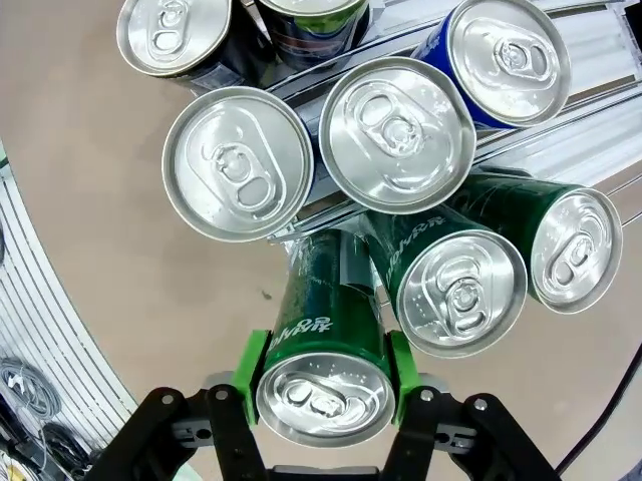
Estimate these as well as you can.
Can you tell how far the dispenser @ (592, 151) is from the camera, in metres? 0.230 m from the camera.
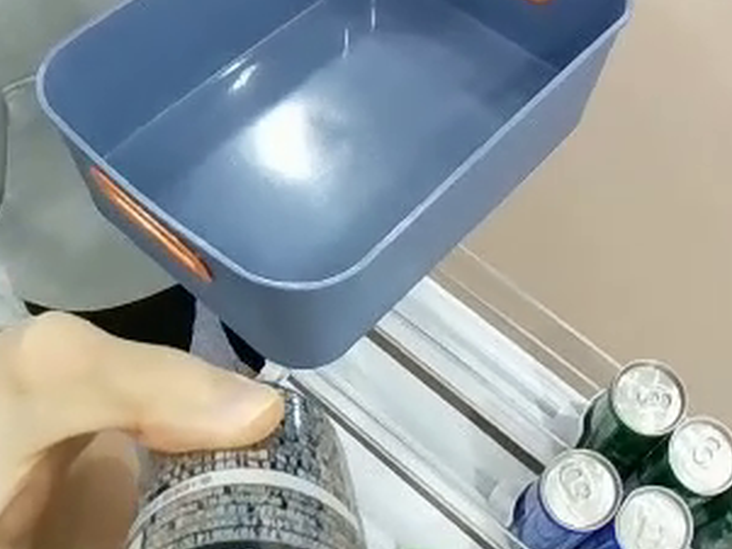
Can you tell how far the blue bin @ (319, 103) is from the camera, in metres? 0.522 m from the camera.
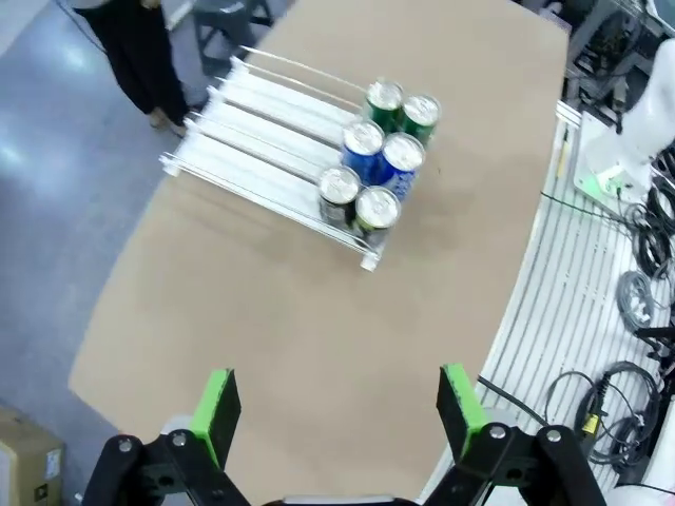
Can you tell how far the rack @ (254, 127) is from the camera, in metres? 0.609 m from the camera.
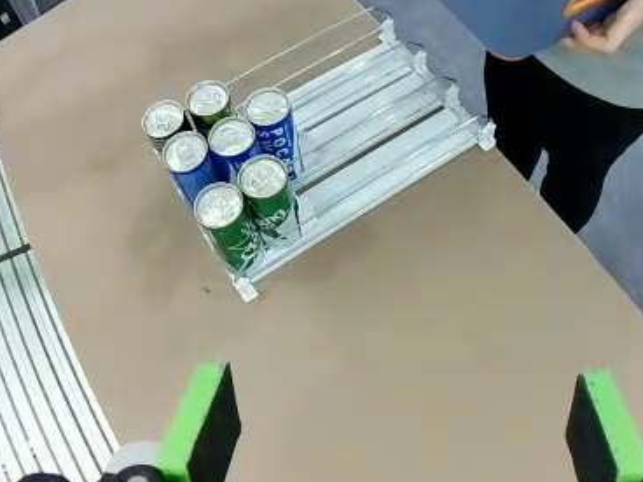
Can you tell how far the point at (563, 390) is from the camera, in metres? 0.659 m from the camera.
